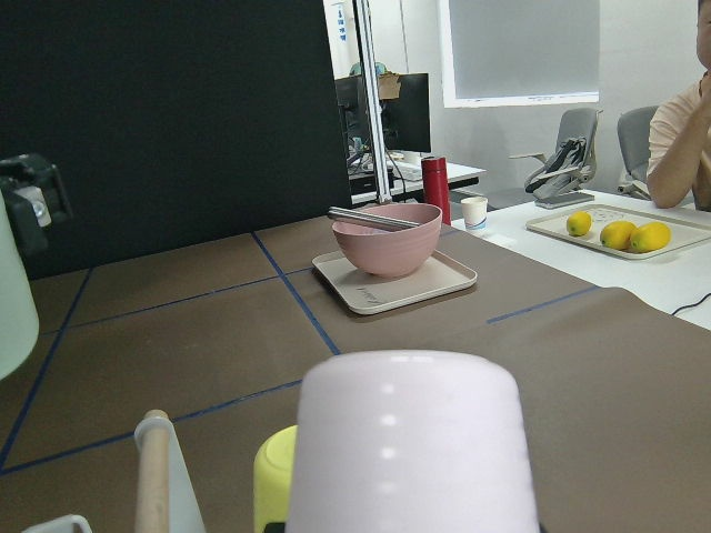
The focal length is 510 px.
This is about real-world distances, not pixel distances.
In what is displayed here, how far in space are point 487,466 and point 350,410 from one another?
3.9 cm

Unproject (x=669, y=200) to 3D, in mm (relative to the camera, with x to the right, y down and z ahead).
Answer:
(854, -176, 1402)

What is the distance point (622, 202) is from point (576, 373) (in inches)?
42.87

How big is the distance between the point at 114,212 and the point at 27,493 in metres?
0.864

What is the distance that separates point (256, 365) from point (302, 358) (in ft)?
0.204

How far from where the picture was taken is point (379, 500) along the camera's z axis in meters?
0.125

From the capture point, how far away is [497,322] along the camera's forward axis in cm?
70.0

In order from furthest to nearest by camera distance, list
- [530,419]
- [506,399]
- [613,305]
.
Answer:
[613,305], [530,419], [506,399]

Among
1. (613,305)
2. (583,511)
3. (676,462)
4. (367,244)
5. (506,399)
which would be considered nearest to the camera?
(506,399)

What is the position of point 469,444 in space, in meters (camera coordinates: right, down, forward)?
(0.029, 0.047, 0.133)

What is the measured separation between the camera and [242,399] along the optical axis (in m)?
0.611

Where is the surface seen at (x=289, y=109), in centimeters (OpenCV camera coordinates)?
(-17.4, -40.2, 132.7)

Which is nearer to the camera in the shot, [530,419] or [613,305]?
[530,419]

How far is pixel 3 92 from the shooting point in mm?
1108

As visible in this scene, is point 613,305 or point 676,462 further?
point 613,305

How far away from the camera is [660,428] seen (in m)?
0.467

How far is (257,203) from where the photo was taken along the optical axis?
1358 millimetres

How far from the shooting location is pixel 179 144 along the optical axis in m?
1.256

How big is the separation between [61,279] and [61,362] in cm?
50.0

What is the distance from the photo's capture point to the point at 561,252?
1.183 m

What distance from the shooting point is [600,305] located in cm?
70.2

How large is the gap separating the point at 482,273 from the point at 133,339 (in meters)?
0.580
